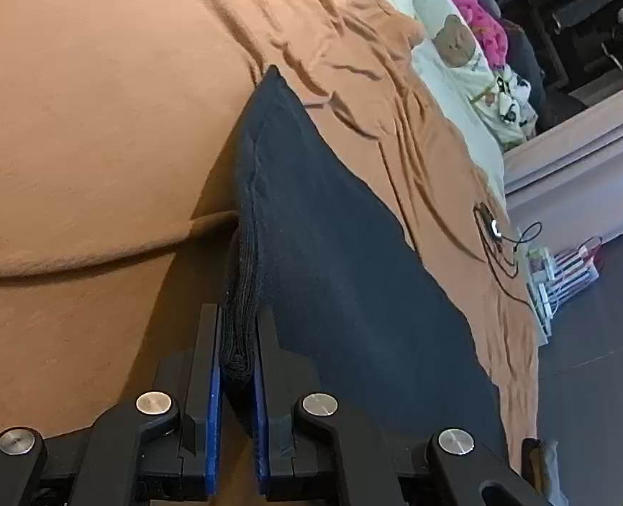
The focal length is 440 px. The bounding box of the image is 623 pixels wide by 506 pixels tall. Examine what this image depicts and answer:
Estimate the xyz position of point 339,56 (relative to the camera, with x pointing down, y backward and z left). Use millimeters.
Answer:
(-284, -604, -49)

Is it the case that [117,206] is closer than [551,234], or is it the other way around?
[117,206]

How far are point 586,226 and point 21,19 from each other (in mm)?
2177

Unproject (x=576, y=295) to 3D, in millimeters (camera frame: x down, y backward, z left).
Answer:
(238, -1863, -1291)

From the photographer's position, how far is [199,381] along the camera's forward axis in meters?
0.088

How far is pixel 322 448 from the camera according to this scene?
7.7 cm

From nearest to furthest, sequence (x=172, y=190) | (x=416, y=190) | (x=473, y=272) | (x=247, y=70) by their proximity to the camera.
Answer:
(x=172, y=190) < (x=247, y=70) < (x=416, y=190) < (x=473, y=272)

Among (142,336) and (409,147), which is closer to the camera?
(142,336)

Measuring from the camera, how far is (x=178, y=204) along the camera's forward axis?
0.241 metres

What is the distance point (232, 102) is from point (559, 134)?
5.649 feet

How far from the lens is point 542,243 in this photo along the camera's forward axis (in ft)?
6.184

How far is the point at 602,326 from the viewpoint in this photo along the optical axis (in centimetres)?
166.5

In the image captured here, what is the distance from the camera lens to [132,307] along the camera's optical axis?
0.637 ft

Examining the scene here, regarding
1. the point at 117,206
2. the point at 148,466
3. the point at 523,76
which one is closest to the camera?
the point at 148,466

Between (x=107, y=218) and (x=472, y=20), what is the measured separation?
182.9 cm

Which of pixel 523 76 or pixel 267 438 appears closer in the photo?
pixel 267 438

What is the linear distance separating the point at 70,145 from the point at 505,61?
1.906 meters

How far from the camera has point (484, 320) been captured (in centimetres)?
73.7

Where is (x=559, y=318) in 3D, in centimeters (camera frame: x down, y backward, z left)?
(33.8, -185.5, -118.4)

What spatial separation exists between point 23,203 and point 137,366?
0.292ft

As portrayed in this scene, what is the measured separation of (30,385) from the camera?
0.140m

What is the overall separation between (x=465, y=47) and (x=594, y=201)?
2.970 ft

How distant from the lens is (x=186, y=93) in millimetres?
281
